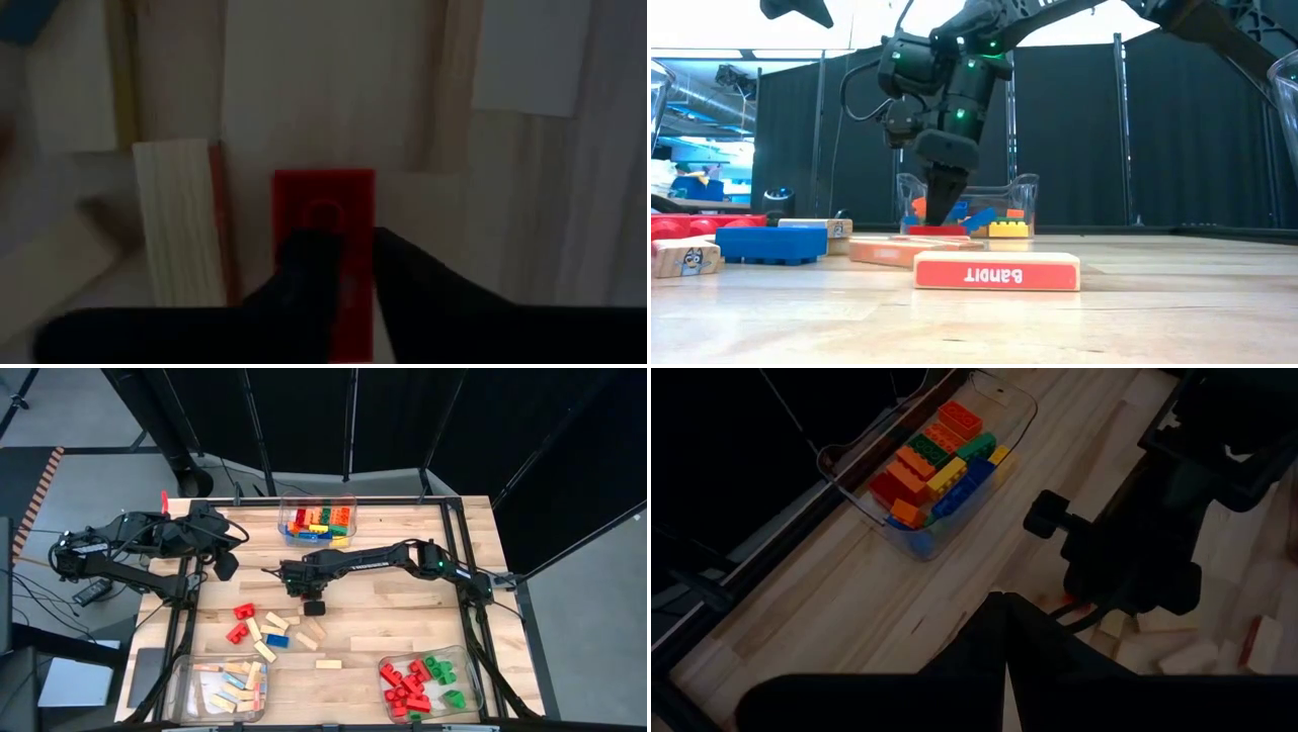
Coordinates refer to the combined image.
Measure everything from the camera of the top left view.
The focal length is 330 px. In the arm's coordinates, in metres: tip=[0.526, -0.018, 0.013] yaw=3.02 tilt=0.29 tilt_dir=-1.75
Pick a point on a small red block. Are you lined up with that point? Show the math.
Small red block: pixel (323, 206)
Where the gripper would land: (355, 239)
Gap right in the image ≈ -0.011 m
Gap up in the image ≈ 0.013 m
Image right, in the arm's axes = (cos(yaw), sin(yaw)) = (cos(3.02), sin(3.02)) = (-0.993, 0.121)
Image up, in the arm's axes = (-sin(yaw), cos(yaw)) = (-0.121, -0.993)
Move = gap right × image right + gap up × image up = -0.011 × (-0.993, 0.121) + 0.013 × (-0.121, -0.993) = (0.009, -0.014) m
Goal = tip + move = (0.526, -0.018) + (0.009, -0.014) = (0.535, -0.032) m
Distance to move = √(0.009² + (-0.014)²) = 0.017 m
Lined up (within 0.02 m)? 0.017 < 0.02, so yes
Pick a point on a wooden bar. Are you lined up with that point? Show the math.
Wooden bar: pixel (178, 218)
Where the gripper would land: (355, 239)
Gap right in the image ≈ -0.056 m
Gap up in the image ≈ 0.008 m
Image right, in the arm's axes = (cos(yaw), sin(yaw)) = (cos(3.02), sin(3.02)) = (-0.993, 0.121)
Image up, in the arm's axes = (-sin(yaw), cos(yaw)) = (-0.121, -0.993)
Move = gap right × image right + gap up × image up = -0.056 × (-0.993, 0.121) + 0.008 × (-0.121, -0.993) = (0.055, -0.015) m
Goal = tip + move = (0.526, -0.018) + (0.055, -0.015) = (0.581, -0.033) m
Distance to move = √(0.055² + (-0.015)²) = 0.057 m
Lined up (within 0.02 m)? 0.057 ≥ 0.02, so no
